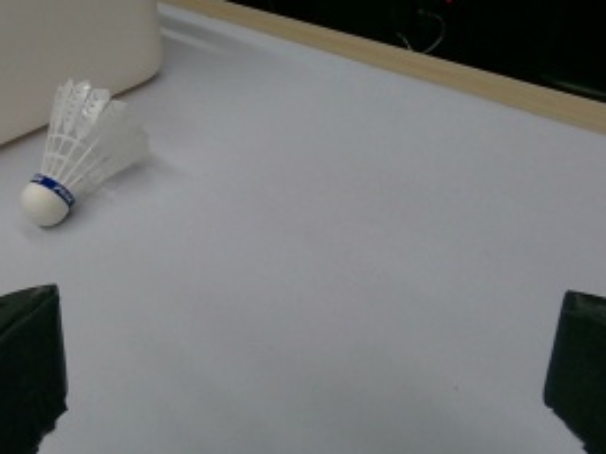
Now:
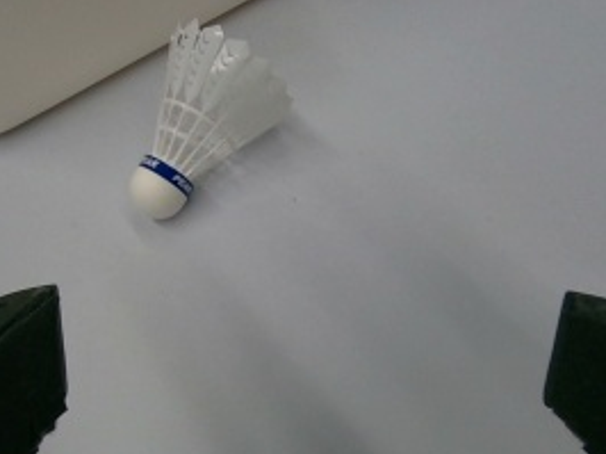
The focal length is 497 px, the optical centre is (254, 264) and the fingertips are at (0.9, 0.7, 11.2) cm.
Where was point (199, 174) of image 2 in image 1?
[79, 192]
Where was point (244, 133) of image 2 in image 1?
[114, 162]
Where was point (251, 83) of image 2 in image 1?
[114, 119]
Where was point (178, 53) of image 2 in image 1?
[58, 102]
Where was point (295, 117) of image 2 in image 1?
[154, 156]
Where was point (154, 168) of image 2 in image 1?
[40, 181]
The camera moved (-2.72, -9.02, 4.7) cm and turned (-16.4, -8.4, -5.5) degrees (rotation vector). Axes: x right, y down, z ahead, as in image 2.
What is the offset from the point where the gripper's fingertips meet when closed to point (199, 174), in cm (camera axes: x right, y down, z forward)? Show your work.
Same point in image 1: (79, 192)
Lens distortion: small
With the camera's turn undone = (79, 192) rotated by (16.4, 8.4, 5.5) degrees = (161, 28)
Parallax in y = 28 - 174 = -146 px
Pixels from centre = 28 - 264 = -236 px
Depth = (focal length * move down - pixels from centre * move ahead) / parallax = (497 * (-9.02) - (-236) * 4.7) / (-146) = (-4482.94 - (-1109.2)) / (-146) = -3373.74 / (-146) = 23.1 cm
Right of the camera = (x - centre x) * depth / focal length = (199 - 254) * 23.1 / 497 = -2.6 cm
Down from the camera = (y - centre y) * depth / focal length = (174 - 264) * 23.1 / 497 = -4.2 cm
Offset = (right, down, depth) - fingertips = (-2.6, -4.2, 23.1) - (0.9, 0.7, 11.2) = (-3.5, -4.9, 11.9) cm
Between the fingers? no
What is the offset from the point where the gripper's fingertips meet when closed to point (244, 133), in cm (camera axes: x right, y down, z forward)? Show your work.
Same point in image 1: (114, 162)
Lens distortion: small
With the camera's turn undone = (114, 162) rotated by (16.4, 8.4, 5.5) degrees = (198, -5)
Parallax in y = -5 - 133 = -138 px
Pixels from centre = -5 - 264 = -269 px
Depth = (focal length * move down - pixels from centre * move ahead) / parallax = (497 * (-9.02) - (-269) * 4.7) / (-138) = (-4482.94 - (-1264.3)) / (-138) = -3218.64 / (-138) = 23.3 cm
Right of the camera = (x - centre x) * depth / focal length = (244 - 254) * 23.3 / 497 = -0.5 cm
Down from the camera = (y - centre y) * depth / focal length = (133 - 264) * 23.3 / 497 = -6.1 cm
Offset = (right, down, depth) - fingertips = (-0.5, -6.1, 23.3) - (0.9, 0.7, 11.2) = (-1.4, -6.8, 12.1) cm
Between the fingers? no
